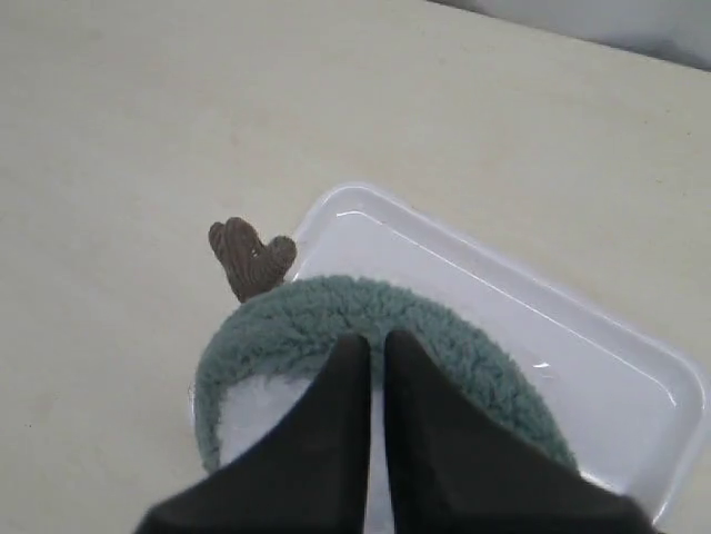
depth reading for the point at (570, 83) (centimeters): 37.4
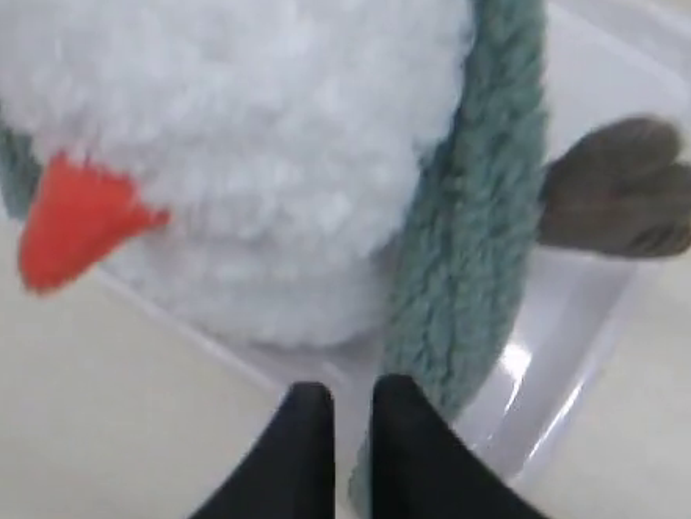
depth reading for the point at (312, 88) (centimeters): 13.5
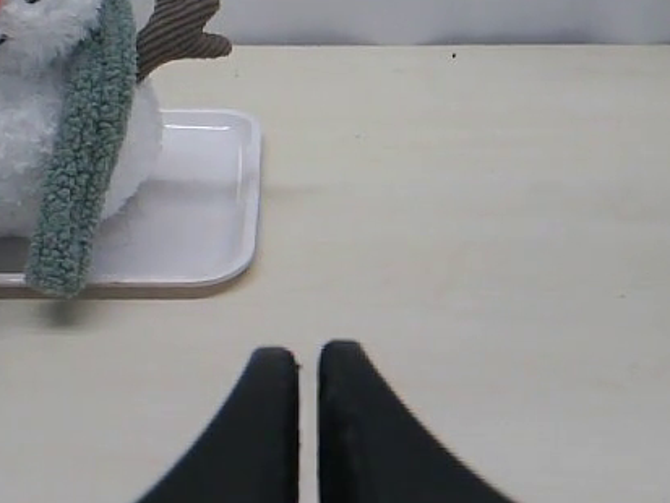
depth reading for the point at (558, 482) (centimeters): 33.8
